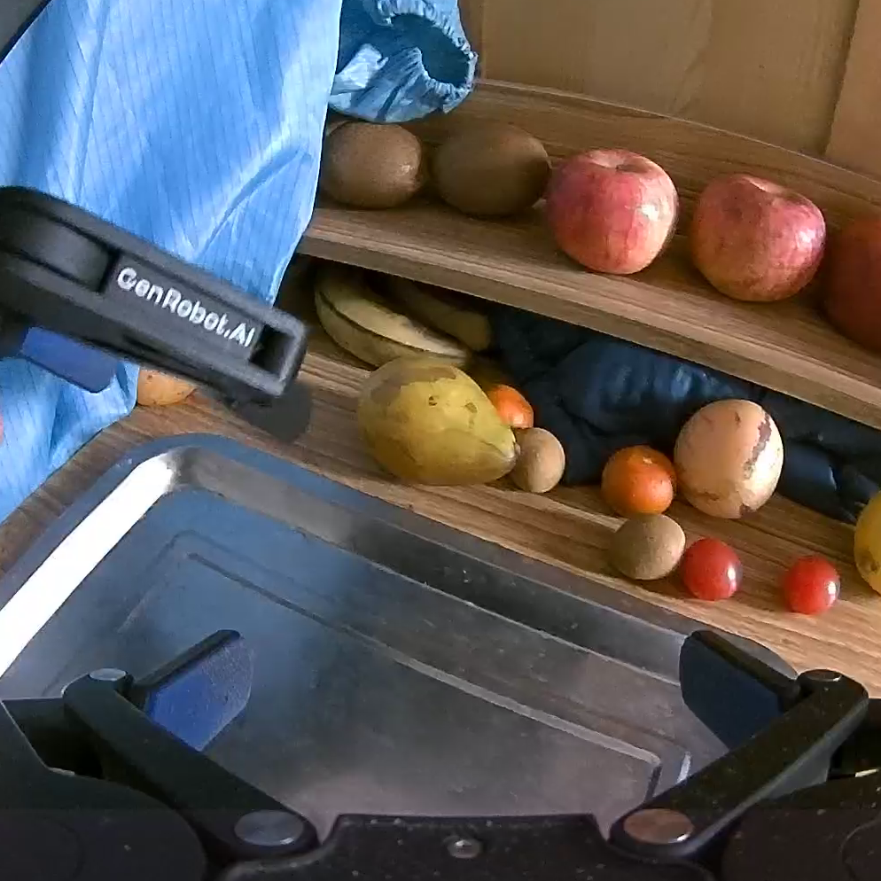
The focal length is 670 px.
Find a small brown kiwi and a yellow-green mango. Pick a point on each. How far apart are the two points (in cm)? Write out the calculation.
Small brown kiwi: pixel (646, 547), depth: about 25.6 cm
Yellow-green mango: pixel (436, 423), depth: about 26.3 cm
Gap across the image: about 9.6 cm
Depth gap = 26.3 - 25.6 = 0.7 cm
Total distance = sqrt(gap across the image^2 + depth gap^2) = sqrt(9.6^2 + 0.7^2) = 9.6 cm
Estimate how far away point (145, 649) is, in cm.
22.8
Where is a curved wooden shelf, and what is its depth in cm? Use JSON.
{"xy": [768, 337], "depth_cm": 28.1}
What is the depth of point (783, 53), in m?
0.27
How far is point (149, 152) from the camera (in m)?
0.27
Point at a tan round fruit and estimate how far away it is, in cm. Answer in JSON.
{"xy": [728, 458], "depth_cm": 26.3}
